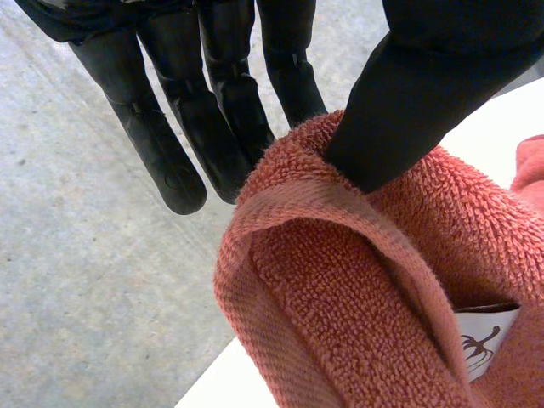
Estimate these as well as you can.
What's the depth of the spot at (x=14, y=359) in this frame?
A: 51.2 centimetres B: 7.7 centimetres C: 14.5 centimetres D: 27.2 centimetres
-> A
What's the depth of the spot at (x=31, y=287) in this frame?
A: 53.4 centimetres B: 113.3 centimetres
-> A
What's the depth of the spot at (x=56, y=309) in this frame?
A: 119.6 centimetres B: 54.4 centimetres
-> B
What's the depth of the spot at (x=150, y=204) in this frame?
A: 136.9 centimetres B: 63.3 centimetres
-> B
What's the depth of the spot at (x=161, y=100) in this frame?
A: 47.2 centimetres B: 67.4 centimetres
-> B
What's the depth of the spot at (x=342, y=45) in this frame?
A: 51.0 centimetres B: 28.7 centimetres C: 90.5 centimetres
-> C
